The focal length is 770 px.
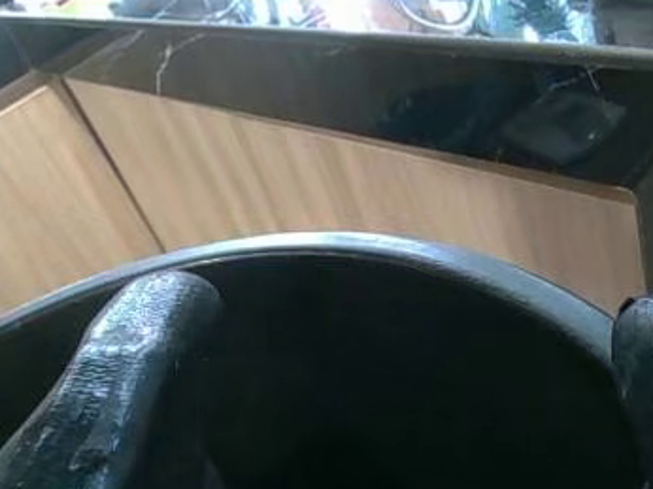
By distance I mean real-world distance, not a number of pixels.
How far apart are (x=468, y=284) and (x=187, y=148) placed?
896 millimetres

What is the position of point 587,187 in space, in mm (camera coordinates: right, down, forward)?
(177, -38, 513)

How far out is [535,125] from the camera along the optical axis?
0.51m

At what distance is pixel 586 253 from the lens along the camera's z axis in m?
0.56

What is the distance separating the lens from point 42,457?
6.5cm

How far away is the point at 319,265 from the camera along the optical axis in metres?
0.20

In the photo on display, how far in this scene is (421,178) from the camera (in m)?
0.67

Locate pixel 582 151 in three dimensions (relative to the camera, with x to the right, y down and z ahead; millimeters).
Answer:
(166, -60, 493)

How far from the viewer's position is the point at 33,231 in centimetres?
133.7

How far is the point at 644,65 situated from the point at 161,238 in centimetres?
112.0

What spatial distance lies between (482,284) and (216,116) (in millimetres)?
766

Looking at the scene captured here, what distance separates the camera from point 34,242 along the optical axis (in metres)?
1.34

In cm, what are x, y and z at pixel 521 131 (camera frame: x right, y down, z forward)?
(13.5, -7.8, 52.6)

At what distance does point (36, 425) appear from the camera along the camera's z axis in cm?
6.9

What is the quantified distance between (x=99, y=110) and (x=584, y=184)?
0.89 meters

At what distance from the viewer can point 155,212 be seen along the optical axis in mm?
1352
